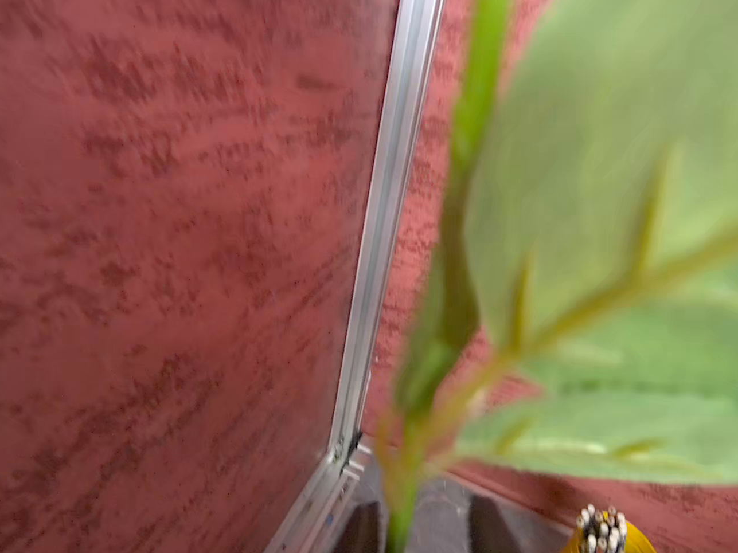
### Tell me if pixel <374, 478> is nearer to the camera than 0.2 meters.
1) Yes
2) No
2

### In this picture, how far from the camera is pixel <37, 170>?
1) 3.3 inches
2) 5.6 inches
2

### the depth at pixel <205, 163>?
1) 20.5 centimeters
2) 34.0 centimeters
1

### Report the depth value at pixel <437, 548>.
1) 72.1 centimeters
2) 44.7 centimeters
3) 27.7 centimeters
2

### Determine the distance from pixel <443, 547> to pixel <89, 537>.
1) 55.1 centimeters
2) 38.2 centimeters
2

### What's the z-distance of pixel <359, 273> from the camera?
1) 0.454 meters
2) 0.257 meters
1

